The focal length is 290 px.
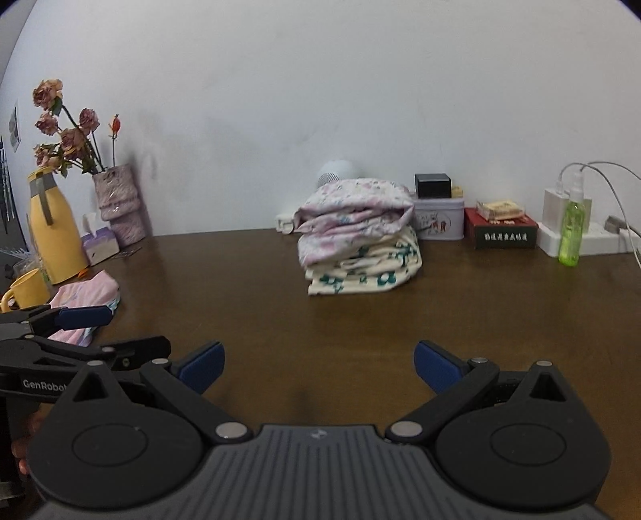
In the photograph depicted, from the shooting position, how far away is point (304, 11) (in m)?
0.41

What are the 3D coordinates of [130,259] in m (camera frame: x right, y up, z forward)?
(-0.469, 0.025, 0.639)

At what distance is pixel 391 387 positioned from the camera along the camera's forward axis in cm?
21.0

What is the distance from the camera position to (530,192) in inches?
16.21

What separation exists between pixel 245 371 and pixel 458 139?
0.47 metres

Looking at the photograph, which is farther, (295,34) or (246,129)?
(246,129)

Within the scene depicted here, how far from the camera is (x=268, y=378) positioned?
0.24 m

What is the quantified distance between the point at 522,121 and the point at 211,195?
680mm

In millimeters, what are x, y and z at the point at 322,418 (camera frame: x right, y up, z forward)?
(2, -105, 194)

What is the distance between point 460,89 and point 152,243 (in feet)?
2.59

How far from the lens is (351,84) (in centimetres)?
46.0

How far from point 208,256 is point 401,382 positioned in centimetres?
44.3

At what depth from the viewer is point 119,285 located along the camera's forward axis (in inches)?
19.26

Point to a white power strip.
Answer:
(592, 236)

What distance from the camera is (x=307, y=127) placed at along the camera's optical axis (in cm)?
52.7

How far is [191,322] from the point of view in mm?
338

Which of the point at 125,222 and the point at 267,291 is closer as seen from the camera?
the point at 267,291

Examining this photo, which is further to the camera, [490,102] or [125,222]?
[125,222]
